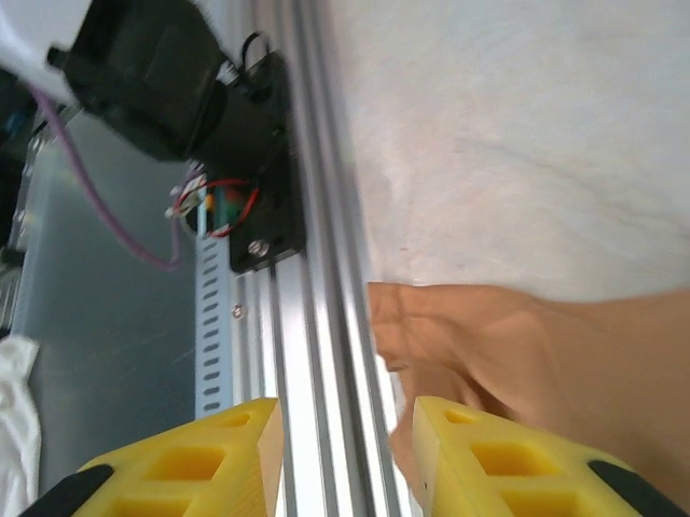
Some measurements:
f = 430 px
if the hand moves 0.03 metres straight ahead, does it still fall short of the cloth at <593, 374>
Yes or no?
Answer: yes
Could you work out how far sideways the hand has to go to line up with the cloth at <593, 374> in m? No need to be exact.
Answer: 0.11 metres right
